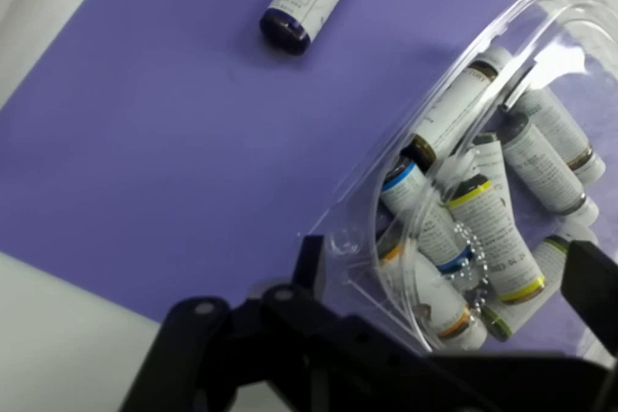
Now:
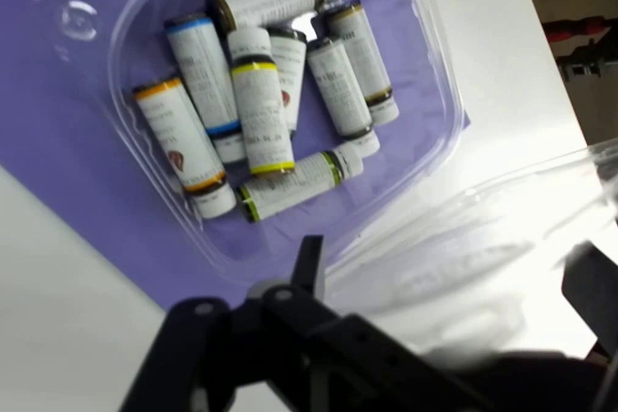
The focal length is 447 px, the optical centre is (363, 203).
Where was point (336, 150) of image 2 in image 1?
[561, 233]
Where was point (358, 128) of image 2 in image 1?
[575, 200]
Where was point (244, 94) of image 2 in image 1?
[472, 223]
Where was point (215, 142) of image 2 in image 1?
[450, 277]
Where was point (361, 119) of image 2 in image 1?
[575, 190]
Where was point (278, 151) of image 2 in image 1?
[528, 270]
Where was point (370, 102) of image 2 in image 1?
[574, 167]
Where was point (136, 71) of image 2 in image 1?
[356, 235]
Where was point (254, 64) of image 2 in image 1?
[475, 191]
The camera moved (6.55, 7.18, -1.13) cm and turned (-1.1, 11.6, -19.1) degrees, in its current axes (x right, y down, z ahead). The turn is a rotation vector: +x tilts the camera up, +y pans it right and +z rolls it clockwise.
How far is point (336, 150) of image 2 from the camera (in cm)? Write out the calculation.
Same point in image 1: (561, 233)
Lens distortion: small
Corrected for the turn = (561, 233) rotated by (1.1, -11.6, 19.1) degrees = (444, 268)
Shift in y = 268 - 150 = 118 px
Pixels from centre = 268 - 203 = 65 px
Depth = (focal length × move down - pixels from centre × move ahead) / shift = (447 × 7.18 - 65 × (-1.13)) / 118 = (3209.46 - (-73.45)) / 118 = 3282.91 / 118 = 27.8 cm
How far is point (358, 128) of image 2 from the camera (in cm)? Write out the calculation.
Same point in image 1: (575, 200)
Lens distortion: small
Corrected for the turn = (575, 200) rotated by (1.1, -11.6, 19.1) degrees = (466, 242)
Shift in y = 242 - 128 = 114 px
Pixels from centre = 242 - 203 = 39 px
Depth = (focal length × move down - pixels from centre × move ahead) / shift = (447 × 7.18 - 39 × (-1.13)) / 114 = (3209.46 - (-44.07)) / 114 = 3253.53 / 114 = 28.5 cm
